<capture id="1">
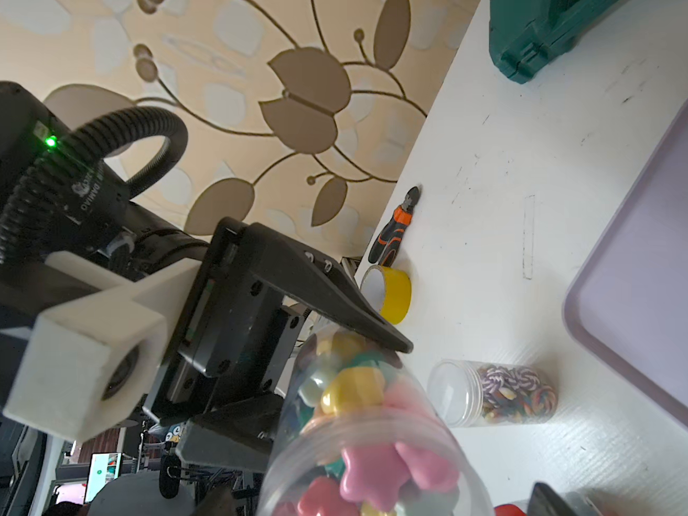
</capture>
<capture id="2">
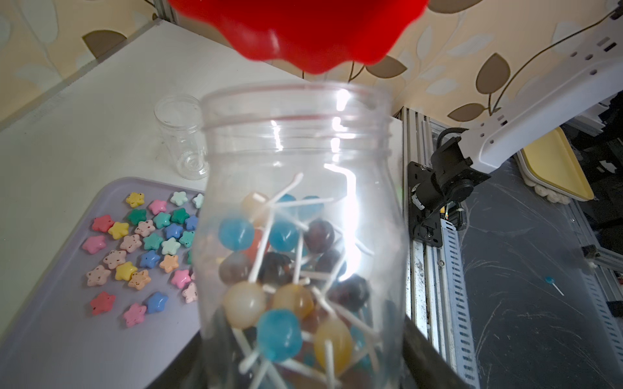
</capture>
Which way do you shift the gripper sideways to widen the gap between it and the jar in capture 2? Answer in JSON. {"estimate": "right"}
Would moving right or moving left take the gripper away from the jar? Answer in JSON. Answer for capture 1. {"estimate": "left"}
